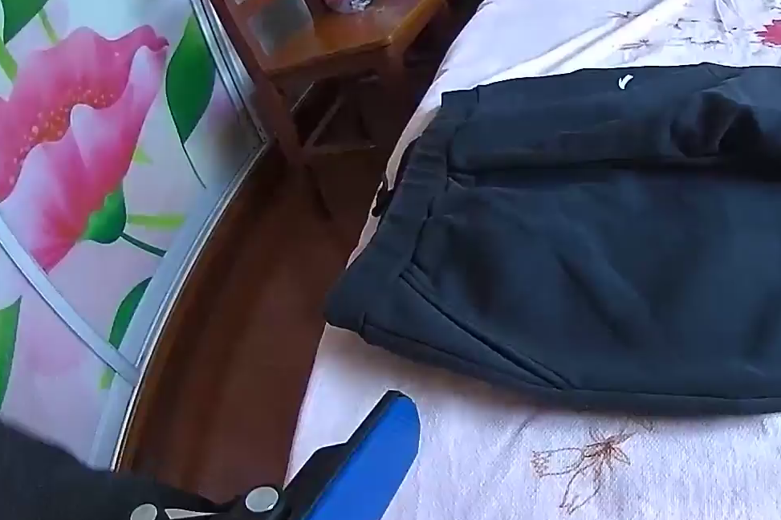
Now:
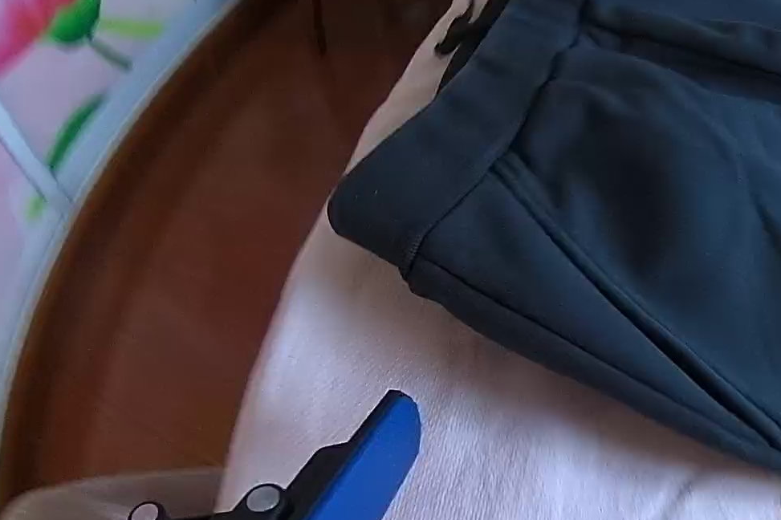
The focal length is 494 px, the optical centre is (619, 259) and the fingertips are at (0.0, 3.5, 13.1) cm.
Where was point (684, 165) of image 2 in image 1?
[503, 246]
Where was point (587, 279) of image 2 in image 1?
[453, 322]
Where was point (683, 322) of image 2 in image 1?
[507, 334]
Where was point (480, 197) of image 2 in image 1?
[393, 291]
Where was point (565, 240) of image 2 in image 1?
[439, 303]
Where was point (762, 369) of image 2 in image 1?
[561, 350]
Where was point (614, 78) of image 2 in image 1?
[463, 205]
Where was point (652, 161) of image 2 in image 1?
[484, 250]
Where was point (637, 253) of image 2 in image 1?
[480, 302]
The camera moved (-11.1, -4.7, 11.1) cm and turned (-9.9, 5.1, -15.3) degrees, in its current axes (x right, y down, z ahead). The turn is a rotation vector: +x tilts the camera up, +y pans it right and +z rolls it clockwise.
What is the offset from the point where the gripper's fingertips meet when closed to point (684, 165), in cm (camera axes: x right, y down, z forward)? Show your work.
In image 1: (503, 246)
Lens distortion: small
Without the rotation = (503, 246) rotated by (9.9, -5.1, 15.3) degrees = (472, 121)
Disparity in x = 472 - 684 = -212 px
Pixels from centre = 472 - 619 = -147 px
Depth = (focal length * move right - pixels from centre * move ahead) / disparity = (494 * (-11.1) - (-147) * 11.1) / (-212) = (-5483.4 - (-1631.7)) / (-212) = -3851.7 / (-212) = 18.2 cm
Right of the camera = (x - centre x) * depth / focal length = (684 - 619) * 18.2 / 494 = 2.4 cm
Down from the camera = (y - centre y) * depth / focal length = (165 - 259) * 18.2 / 494 = -3.5 cm
From the fingertips = (right, down, depth) - fingertips = (2.4, -3.5, 18.2) - (0.0, 3.5, 13.1) = (2.4, -7.0, 5.1) cm
Between the fingers? no
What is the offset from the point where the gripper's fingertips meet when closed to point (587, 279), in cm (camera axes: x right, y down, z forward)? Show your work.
In image 1: (453, 322)
Lens distortion: too large to triangulate
Depth ~ 14.7 cm
Right of the camera = (x - centre x) * depth / focal length = (587 - 619) * 14.7 / 494 = -1.0 cm
Down from the camera = (y - centre y) * depth / focal length = (279 - 259) * 14.7 / 494 = 0.6 cm
From the fingertips = (right, down, depth) - fingertips = (-1.0, 0.6, 14.7) - (0.0, 3.5, 13.1) = (-1.0, -2.9, 1.6) cm
Between the fingers? no
